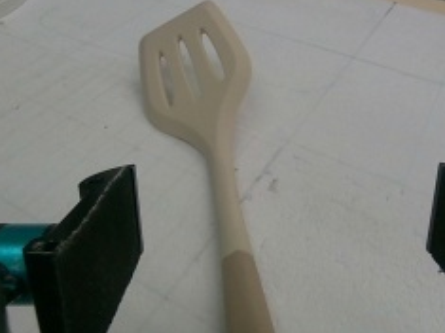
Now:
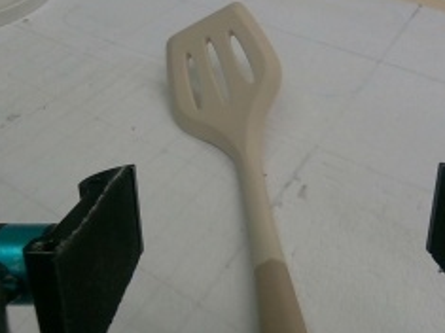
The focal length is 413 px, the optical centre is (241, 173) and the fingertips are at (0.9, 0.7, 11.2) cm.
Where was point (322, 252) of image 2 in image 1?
[291, 244]
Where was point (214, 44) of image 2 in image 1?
[186, 42]
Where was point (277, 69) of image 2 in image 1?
[247, 65]
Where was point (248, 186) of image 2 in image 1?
[219, 181]
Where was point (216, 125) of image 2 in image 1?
[188, 122]
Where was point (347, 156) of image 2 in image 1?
[318, 149]
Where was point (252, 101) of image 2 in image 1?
[223, 97]
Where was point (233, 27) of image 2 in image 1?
[204, 25]
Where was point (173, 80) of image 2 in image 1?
[145, 78]
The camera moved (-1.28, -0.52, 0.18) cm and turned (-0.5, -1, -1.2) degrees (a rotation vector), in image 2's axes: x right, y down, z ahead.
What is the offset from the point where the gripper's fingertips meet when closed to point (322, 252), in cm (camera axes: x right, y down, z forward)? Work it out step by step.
Same point in image 1: (291, 244)
Lens distortion: small
Corrected for the turn = (291, 244) rotated by (0.5, 1, 1.2) degrees = (297, 242)
Disparity in x = 297 - 322 = -25 px
Pixels from centre = 297 - 241 = 56 px
Depth = (focal length * move right - pixels from centre * move ahead) / disparity = (413 * (-1.28) - 56 * 0.18) / (-25) = (-528.64 - 10.08) / (-25) = -538.72 / (-25) = 21.5 cm
Right of the camera = (x - centre x) * depth / focal length = (322 - 241) * 21.5 / 413 = 4.2 cm
Down from the camera = (y - centre y) * depth / focal length = (252 - 173) * 21.5 / 413 = 4.1 cm
Offset = (right, down, depth) - fingertips = (4.2, 4.1, 21.5) - (0.9, 0.7, 11.2) = (3.3, 3.4, 10.3) cm
Between the fingers? no
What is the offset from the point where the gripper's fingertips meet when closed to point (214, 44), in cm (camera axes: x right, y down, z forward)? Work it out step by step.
Same point in image 1: (186, 42)
Lens distortion: small
Corrected for the turn = (186, 42) rotated by (0.5, 1, 1.2) degrees = (196, 37)
Disparity in x = 196 - 214 = -18 px
Pixels from centre = 196 - 241 = -45 px
Depth = (focal length * move right - pixels from centre * move ahead) / disparity = (413 * (-1.28) - (-45) * 0.18) / (-18) = (-528.64 - (-8.1)) / (-18) = -520.54 / (-18) = 28.9 cm
Right of the camera = (x - centre x) * depth / focal length = (214 - 241) * 28.9 / 413 = -1.9 cm
Down from the camera = (y - centre y) * depth / focal length = (44 - 173) * 28.9 / 413 = -9.0 cm
Offset = (right, down, depth) - fingertips = (-1.9, -9.0, 28.9) - (0.9, 0.7, 11.2) = (-2.8, -9.7, 17.7) cm
Between the fingers? no
